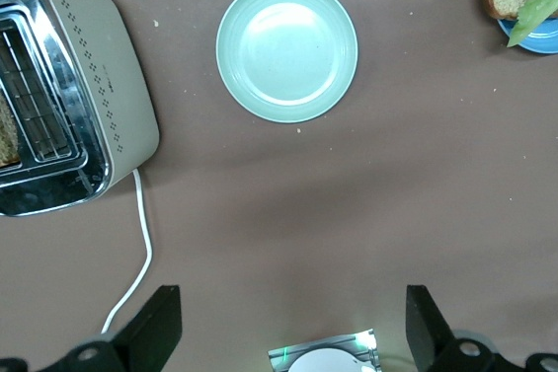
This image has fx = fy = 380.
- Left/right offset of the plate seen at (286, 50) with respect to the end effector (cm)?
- left: 3.7cm
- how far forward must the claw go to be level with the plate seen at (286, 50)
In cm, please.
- ~40.5cm
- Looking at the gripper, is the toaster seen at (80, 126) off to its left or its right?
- left
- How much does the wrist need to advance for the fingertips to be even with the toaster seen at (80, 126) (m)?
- ~0.231m
